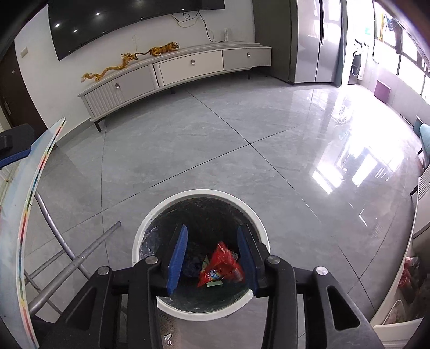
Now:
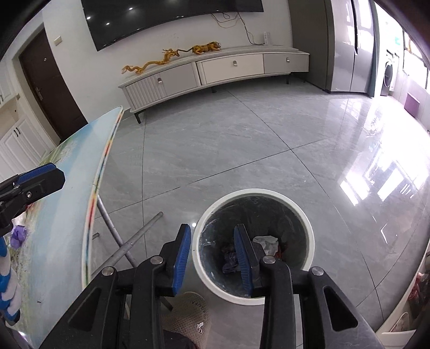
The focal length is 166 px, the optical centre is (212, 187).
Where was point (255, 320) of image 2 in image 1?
[228, 327]
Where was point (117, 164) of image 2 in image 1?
[78, 176]
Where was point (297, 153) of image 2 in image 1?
[257, 147]
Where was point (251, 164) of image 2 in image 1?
[208, 163]
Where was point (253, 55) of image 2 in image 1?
[212, 52]
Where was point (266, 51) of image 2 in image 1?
[226, 47]
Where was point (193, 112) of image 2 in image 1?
[151, 115]
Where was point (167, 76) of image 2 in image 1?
[124, 81]
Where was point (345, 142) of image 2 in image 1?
[310, 131]
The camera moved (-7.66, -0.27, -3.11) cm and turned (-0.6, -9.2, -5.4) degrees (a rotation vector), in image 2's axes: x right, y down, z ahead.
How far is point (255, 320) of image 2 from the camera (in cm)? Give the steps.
Same point in image 1: (228, 327)
Lens distortion: too large to triangulate
Depth ~ 38.7 cm
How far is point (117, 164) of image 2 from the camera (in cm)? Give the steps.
Same point in image 1: (78, 176)
Lens distortion: too large to triangulate
Depth ~ 98.6 cm
